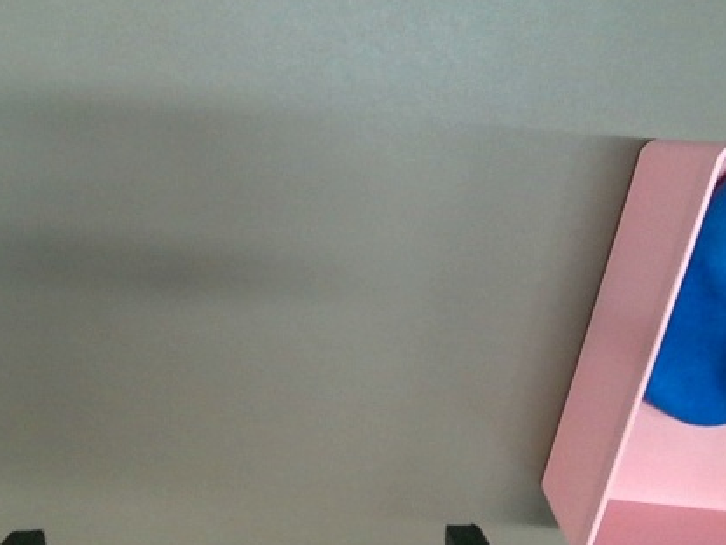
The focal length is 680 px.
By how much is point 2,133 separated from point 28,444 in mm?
249

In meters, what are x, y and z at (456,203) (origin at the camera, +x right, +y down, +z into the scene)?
(0.067, -0.050, 0.506)

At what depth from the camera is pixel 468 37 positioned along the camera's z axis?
18.61 inches

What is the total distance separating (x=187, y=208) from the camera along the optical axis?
0.481 metres

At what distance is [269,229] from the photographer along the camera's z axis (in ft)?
1.618

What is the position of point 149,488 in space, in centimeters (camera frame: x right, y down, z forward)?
(-17.9, 18.1, 54.6)

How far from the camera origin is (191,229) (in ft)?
1.593

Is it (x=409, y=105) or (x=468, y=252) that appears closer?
(x=409, y=105)

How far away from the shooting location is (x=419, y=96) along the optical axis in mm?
480

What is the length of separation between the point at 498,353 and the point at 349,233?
156mm

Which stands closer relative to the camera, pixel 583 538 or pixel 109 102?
pixel 109 102

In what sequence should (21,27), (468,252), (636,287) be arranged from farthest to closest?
(468,252)
(636,287)
(21,27)

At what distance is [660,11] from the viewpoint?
1.589ft

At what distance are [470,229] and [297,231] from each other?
0.128 m

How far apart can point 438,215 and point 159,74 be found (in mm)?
222

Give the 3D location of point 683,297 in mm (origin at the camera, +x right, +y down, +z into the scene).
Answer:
(231, 19, 512)

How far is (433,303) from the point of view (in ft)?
1.731

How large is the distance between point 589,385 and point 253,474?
0.903 feet

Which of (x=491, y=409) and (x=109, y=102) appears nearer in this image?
(x=109, y=102)

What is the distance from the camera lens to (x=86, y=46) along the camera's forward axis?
44.0 centimetres

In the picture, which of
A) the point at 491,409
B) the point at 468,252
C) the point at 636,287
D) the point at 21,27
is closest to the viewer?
the point at 21,27

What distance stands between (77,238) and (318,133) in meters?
0.191

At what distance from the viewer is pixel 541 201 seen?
1.689 ft
